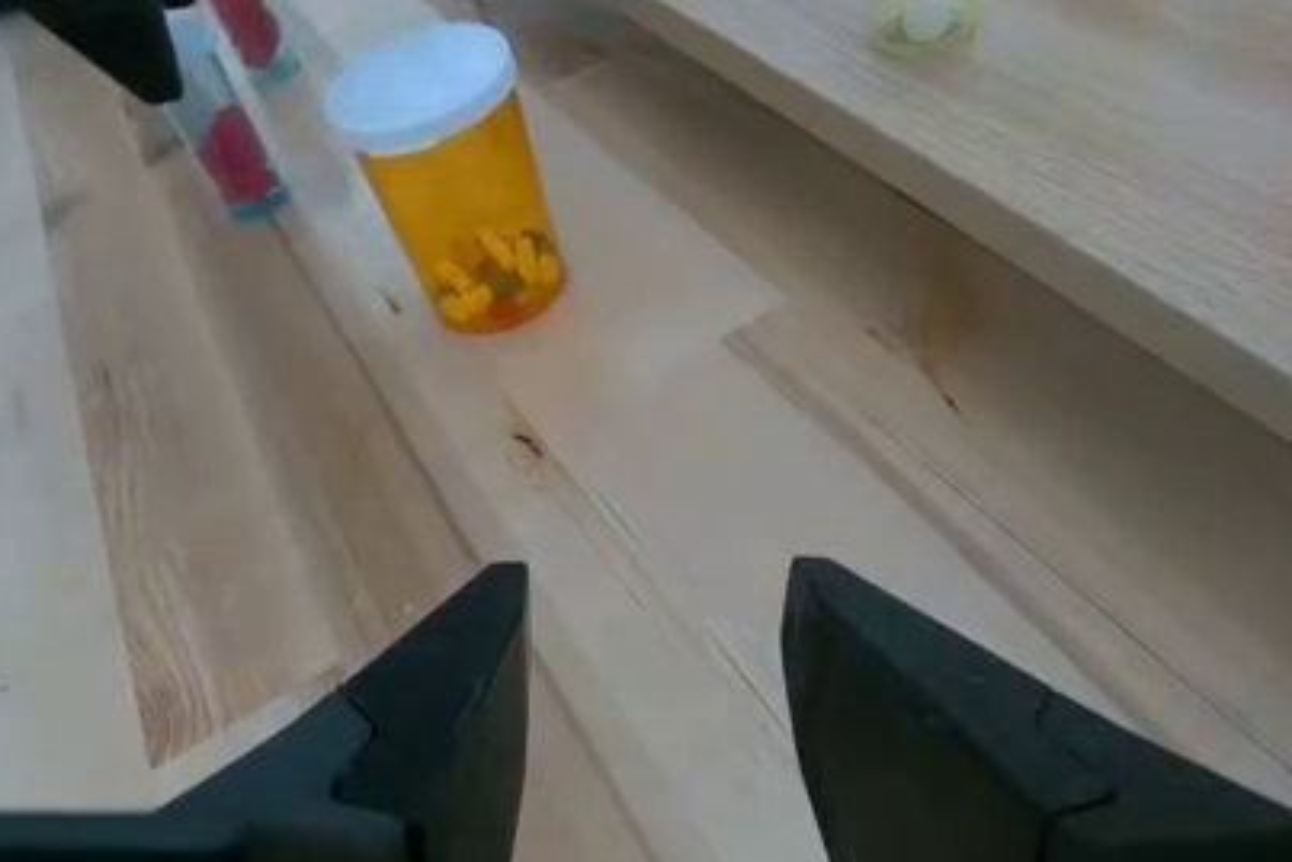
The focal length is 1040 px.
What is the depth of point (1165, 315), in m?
0.17
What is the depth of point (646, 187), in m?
0.31
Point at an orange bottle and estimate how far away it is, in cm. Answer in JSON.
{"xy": [453, 184], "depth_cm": 24.5}
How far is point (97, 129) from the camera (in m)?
0.44
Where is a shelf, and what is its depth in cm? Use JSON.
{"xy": [1062, 136], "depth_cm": 20.2}
